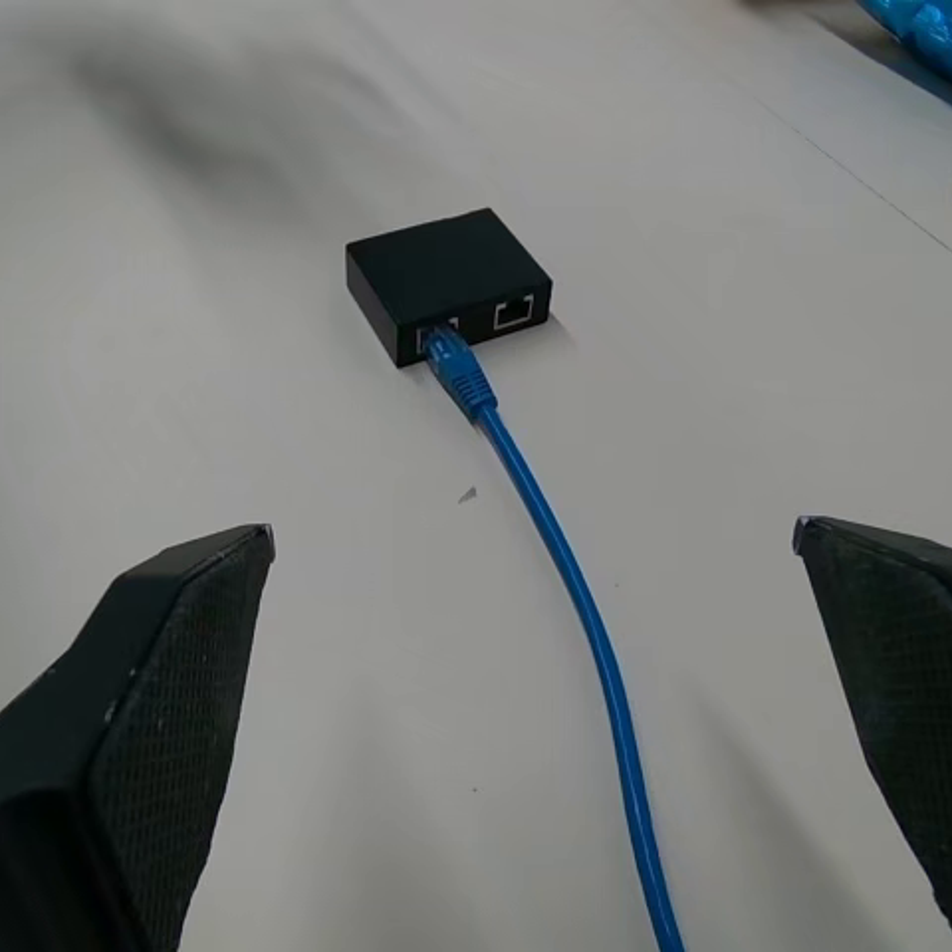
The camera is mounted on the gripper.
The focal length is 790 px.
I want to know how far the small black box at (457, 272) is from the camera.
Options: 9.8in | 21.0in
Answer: 9.8in
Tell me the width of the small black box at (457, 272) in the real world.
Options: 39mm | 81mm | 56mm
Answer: 56mm
